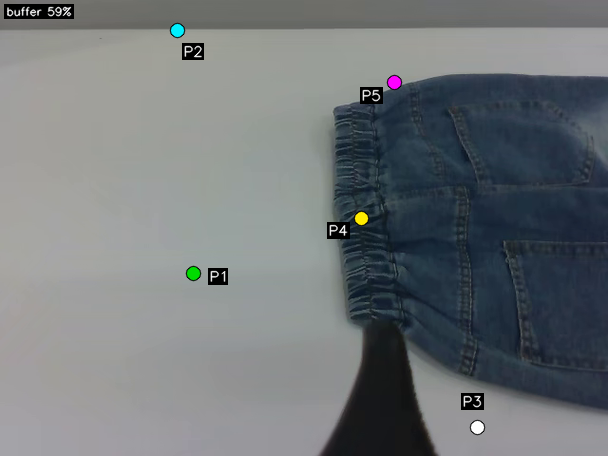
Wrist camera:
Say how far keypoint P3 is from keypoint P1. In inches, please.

10.2

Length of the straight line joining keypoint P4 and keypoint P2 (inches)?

14.3

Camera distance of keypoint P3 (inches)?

17.2

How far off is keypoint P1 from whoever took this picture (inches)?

19.8

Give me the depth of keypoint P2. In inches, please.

27.7

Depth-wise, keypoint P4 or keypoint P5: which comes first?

keypoint P4

